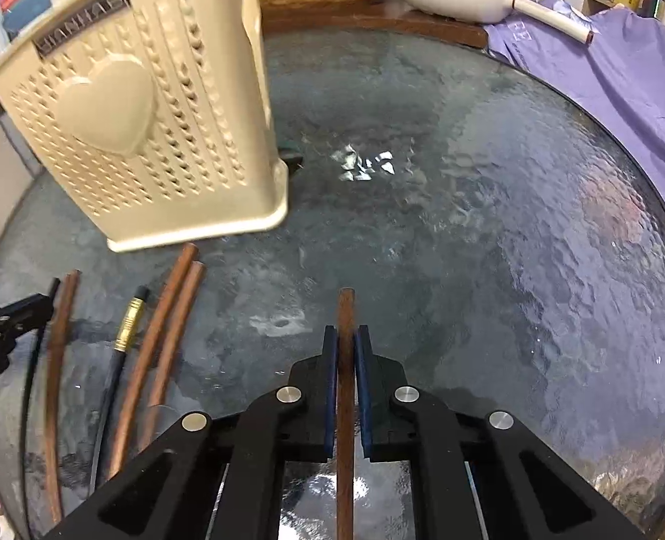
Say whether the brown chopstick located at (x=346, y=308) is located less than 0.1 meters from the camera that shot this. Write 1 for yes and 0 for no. 0
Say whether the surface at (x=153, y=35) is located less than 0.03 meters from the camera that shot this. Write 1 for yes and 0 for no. 0
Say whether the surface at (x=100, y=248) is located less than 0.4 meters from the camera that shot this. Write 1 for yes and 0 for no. 1
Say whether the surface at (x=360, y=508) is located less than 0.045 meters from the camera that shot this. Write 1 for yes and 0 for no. 0
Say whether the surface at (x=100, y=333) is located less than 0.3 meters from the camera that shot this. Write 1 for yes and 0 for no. 1
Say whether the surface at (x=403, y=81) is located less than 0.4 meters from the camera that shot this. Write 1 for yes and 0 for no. 1
